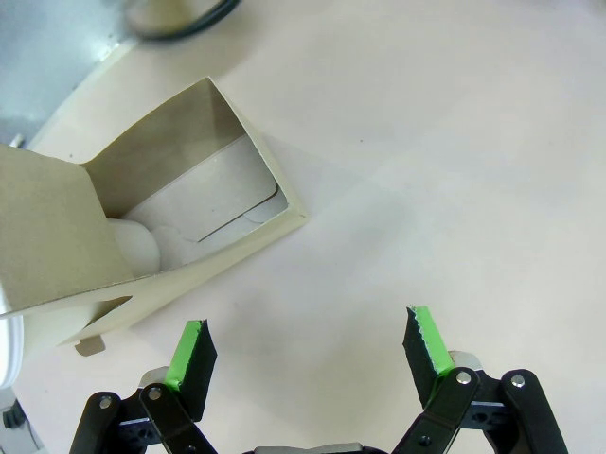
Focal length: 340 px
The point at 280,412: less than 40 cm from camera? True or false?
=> true
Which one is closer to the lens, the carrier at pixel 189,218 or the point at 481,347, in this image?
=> the point at 481,347
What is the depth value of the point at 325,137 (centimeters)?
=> 24.7 cm
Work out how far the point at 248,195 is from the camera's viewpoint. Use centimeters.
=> 25.2 cm
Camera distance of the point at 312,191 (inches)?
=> 9.7 in
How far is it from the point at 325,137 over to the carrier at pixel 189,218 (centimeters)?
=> 12.0 cm
